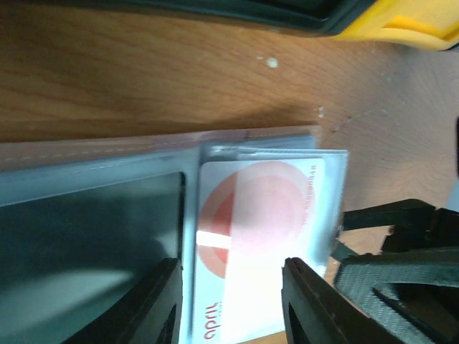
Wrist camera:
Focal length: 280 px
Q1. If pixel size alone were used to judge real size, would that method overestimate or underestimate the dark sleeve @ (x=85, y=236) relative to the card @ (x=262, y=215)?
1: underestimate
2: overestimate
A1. 2

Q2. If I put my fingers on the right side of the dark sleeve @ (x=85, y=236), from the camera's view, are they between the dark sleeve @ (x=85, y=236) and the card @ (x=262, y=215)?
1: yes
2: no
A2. 1

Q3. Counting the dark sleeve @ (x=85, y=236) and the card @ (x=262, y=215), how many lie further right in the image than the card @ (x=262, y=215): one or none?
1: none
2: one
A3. 1

